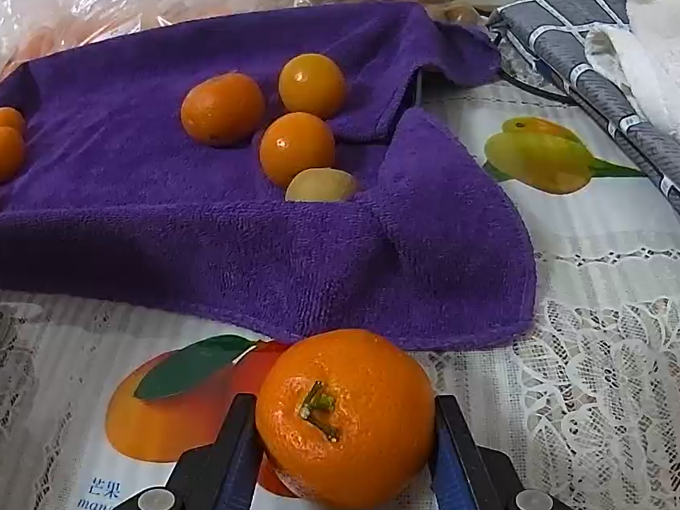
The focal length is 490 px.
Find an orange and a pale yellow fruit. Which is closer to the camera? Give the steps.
Orange: pixel (346, 403), depth ≈ 9.7 cm
Pale yellow fruit: pixel (319, 183), depth ≈ 16.4 cm
Comparison: 9.7 < 16.4
Answer: orange
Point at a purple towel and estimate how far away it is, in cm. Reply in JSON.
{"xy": [119, 209], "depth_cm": 15.4}
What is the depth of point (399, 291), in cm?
14.3
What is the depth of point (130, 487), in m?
0.126
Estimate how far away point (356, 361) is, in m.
0.103
